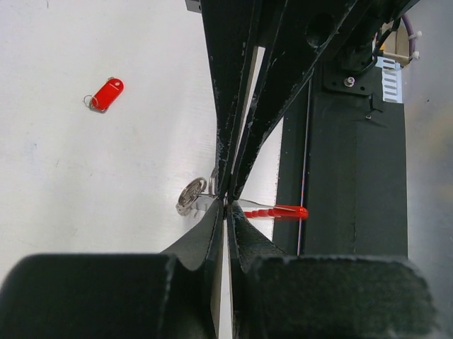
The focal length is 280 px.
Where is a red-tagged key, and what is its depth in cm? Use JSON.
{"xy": [109, 92], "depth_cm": 35.1}
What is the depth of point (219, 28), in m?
0.088
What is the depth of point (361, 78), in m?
0.387
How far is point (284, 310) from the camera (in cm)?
3.0
